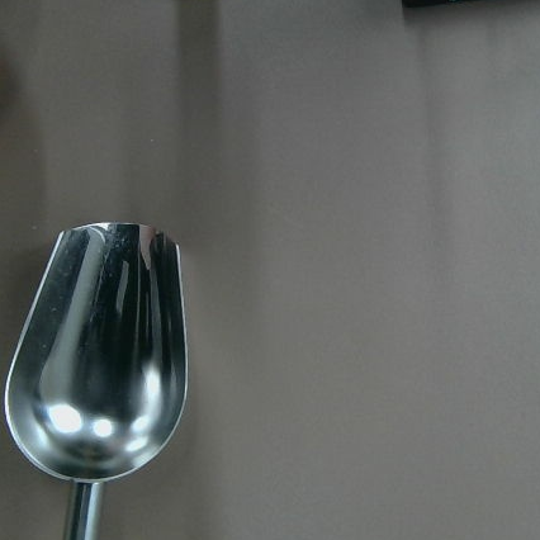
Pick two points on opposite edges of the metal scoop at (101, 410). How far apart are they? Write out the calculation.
Real span ≈ 9.4 cm
Edges: (8, 379), (171, 433)
Span in pixels = √((171 - 8)² + (433 - 379)²) = 172 px
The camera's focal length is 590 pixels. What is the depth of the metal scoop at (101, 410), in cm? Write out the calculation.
Depth = focal length × real span / span in pixels = 590 × 9.4 / 172 = 32.2 cm
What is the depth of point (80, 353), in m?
0.334
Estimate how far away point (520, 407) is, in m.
0.364
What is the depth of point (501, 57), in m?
0.368
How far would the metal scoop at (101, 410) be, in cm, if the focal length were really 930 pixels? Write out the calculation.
Depth = focal length × real span / span in pixels = 930 × 9.4 / 172 = 50.8 cm
